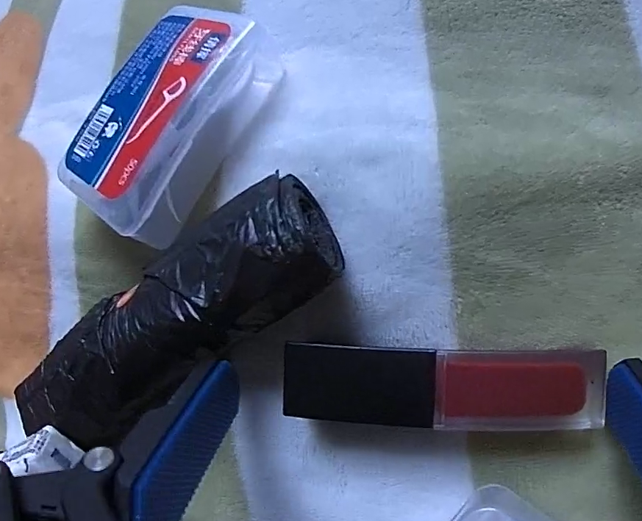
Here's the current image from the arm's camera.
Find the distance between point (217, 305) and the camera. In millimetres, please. 114 millimetres
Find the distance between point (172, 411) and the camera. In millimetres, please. 94 millimetres
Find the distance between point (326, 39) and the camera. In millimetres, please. 142 millimetres
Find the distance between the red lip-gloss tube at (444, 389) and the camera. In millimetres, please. 103 millimetres
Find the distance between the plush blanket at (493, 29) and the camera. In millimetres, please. 123 millimetres
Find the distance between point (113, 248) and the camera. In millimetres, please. 157 millimetres
